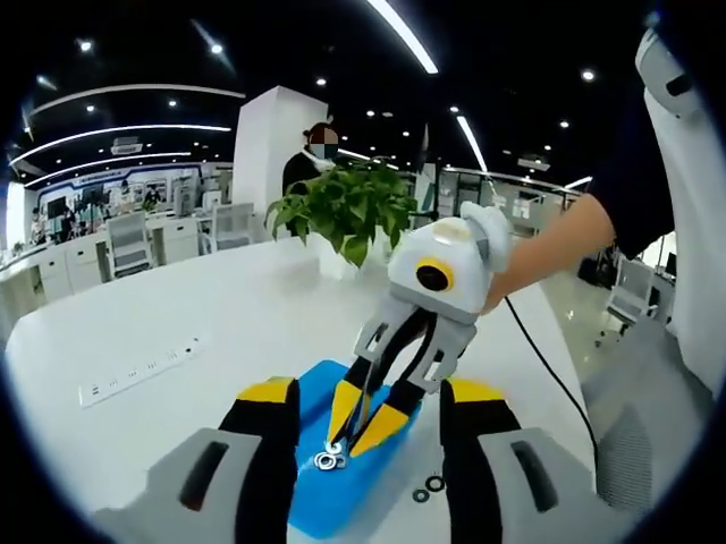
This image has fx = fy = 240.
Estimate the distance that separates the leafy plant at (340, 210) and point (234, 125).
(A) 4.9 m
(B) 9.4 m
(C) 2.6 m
(A)
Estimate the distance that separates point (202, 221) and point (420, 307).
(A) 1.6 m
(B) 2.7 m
(B)
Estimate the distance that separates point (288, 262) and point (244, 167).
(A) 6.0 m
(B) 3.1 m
(B)
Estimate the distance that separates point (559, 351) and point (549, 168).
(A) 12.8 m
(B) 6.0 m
(B)
